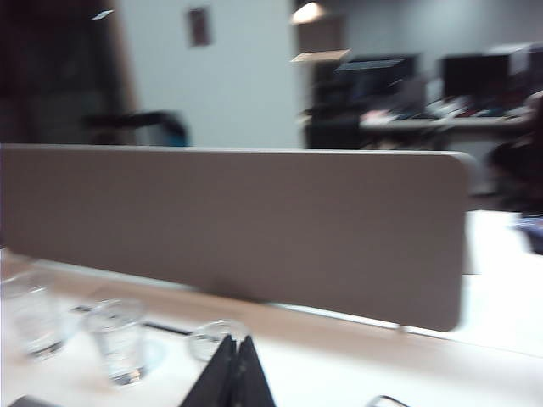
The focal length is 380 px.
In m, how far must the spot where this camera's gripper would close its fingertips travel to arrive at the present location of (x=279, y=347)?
0.659

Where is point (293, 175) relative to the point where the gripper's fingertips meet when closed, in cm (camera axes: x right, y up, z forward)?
(3.9, 8.4, 59.6)

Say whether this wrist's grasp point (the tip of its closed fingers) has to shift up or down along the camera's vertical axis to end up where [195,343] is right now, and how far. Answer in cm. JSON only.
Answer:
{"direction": "down", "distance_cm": 17.7}

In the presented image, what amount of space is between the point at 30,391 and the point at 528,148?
9.957ft

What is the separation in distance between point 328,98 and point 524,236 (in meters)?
2.092

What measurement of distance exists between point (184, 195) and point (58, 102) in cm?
310.4

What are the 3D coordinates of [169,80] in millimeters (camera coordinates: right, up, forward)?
(-672, 762, 2430)

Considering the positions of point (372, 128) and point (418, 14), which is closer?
point (372, 128)

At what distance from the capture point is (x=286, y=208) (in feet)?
2.363

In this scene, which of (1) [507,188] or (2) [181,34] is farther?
(1) [507,188]

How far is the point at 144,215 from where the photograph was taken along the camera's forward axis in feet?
2.840

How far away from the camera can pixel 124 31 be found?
238.7cm

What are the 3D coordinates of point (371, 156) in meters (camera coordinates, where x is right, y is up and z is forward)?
(0.154, 0.075, 0.628)

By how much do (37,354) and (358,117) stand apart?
2659mm

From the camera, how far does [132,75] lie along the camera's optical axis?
2.468 metres

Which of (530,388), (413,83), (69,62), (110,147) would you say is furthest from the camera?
(413,83)

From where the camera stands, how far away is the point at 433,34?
389.5 centimetres

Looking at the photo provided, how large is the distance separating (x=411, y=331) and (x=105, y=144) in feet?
3.826

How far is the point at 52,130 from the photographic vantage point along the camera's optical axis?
331.7cm

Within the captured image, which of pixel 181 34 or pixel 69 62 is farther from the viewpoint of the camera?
pixel 69 62

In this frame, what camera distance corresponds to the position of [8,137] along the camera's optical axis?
3113mm

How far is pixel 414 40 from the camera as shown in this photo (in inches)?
156.12

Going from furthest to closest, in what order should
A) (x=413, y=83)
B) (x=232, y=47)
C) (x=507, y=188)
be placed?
(x=413, y=83), (x=507, y=188), (x=232, y=47)

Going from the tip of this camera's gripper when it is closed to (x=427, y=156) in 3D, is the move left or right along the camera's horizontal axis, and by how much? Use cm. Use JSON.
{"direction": "right", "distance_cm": 24.1}

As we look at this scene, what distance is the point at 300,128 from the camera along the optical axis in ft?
8.083

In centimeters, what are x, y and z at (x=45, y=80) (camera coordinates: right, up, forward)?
(-190.9, 100.3, 320.3)

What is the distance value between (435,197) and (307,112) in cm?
249.7
